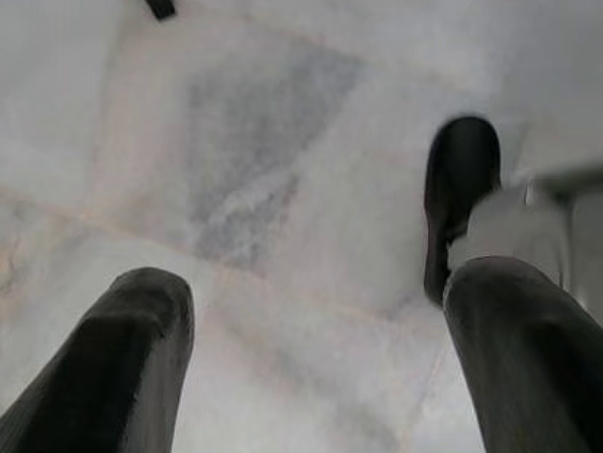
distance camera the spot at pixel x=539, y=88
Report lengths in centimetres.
59.5 centimetres
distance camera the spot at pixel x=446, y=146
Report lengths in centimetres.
59.5 centimetres
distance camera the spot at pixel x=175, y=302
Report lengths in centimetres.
8.8 centimetres
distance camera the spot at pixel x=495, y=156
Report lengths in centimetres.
59.4 centimetres
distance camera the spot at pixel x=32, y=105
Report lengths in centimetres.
62.4 centimetres
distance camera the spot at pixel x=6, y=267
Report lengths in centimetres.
64.1 centimetres
